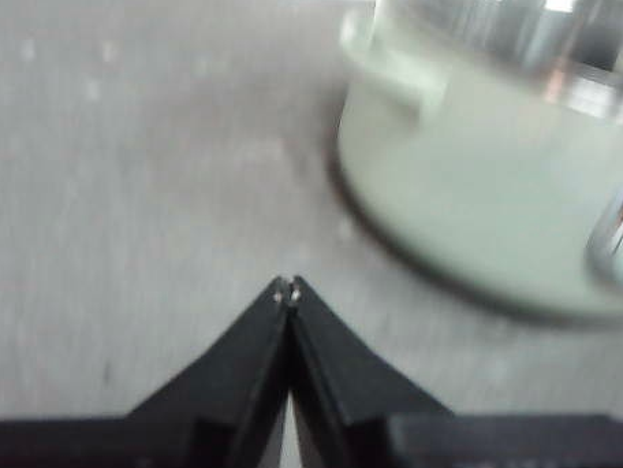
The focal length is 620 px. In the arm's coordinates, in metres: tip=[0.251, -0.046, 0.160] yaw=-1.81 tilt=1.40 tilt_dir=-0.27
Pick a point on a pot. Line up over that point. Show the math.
Pot: at (523, 186)
Going straight down, the gripper lands: below the image
Gap right in the image ≈ 0.126 m
Gap up in the image ≈ 0.158 m
Image right, in the arm's axes = (cos(yaw), sin(yaw)) = (cos(-1.81), sin(-1.81)) = (-0.237, -0.972)
Image up, in the arm's axes = (-sin(yaw), cos(yaw)) = (0.972, -0.237)
Move = gap right × image right + gap up × image up = 0.126 × (-0.237, -0.972) + 0.158 × (0.972, -0.237) = (0.124, -0.160) m
New position = tip + move = (0.251, -0.046) + (0.124, -0.160) = (0.375, -0.206) m
Distance to move = √(0.124² + (-0.160)²) = 0.202 m
Lined up before the move (within 0.02 m)? 0.202 ≥ 0.02, so no
